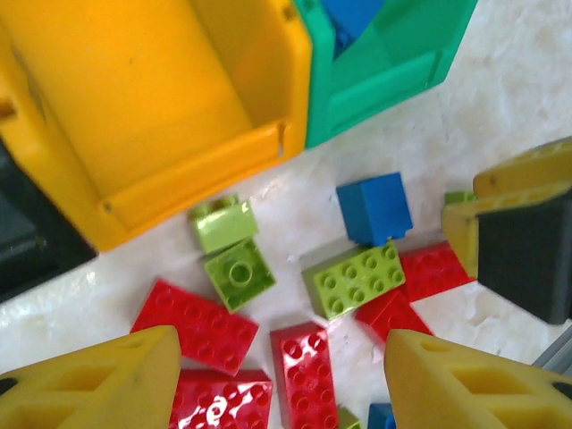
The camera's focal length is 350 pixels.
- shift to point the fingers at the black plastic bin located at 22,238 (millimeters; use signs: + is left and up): [107, 2]
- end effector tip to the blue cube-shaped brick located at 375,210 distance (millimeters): 144
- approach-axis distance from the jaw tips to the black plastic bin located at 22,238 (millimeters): 54
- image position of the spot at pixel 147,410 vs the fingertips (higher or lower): lower
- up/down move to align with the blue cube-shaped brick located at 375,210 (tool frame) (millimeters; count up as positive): -20
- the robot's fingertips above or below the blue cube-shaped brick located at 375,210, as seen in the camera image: below
